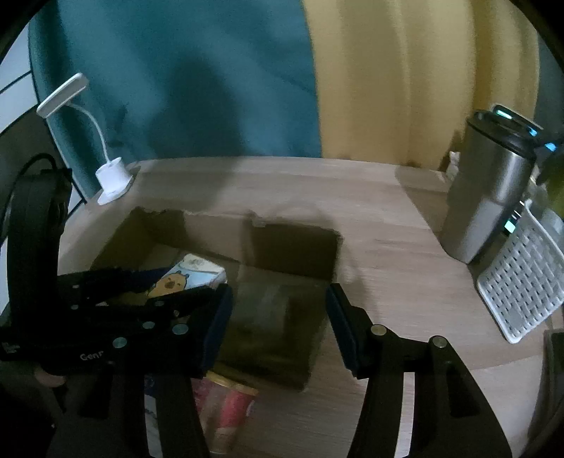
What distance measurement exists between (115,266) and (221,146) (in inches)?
13.27

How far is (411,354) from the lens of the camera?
0.200 feet

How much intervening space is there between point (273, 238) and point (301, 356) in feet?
0.350

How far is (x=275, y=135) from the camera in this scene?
1.290 feet

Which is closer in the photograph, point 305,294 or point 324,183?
point 305,294

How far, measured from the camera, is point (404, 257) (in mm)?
217

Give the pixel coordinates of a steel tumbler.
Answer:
(490,190)

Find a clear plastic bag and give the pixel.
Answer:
(275, 317)

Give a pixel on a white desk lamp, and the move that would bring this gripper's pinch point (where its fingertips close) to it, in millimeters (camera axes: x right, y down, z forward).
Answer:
(109,176), offset (-420, -168, 276)

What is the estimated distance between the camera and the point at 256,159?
433 millimetres

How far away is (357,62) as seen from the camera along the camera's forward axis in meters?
0.232

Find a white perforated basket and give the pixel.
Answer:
(522, 285)

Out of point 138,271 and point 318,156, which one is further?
point 318,156

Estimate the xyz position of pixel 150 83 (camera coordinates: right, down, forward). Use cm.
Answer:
(-27.9, -31.8, 32.9)

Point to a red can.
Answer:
(229, 409)

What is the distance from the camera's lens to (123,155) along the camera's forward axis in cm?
53.6

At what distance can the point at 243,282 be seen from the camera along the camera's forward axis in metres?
0.222

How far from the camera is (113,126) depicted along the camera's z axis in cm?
43.1

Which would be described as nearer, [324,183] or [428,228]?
[428,228]

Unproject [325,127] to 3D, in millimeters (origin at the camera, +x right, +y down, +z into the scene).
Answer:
(82, -180, 347)

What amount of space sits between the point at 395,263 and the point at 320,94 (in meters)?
0.279

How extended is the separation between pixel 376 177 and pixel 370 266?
0.186 meters
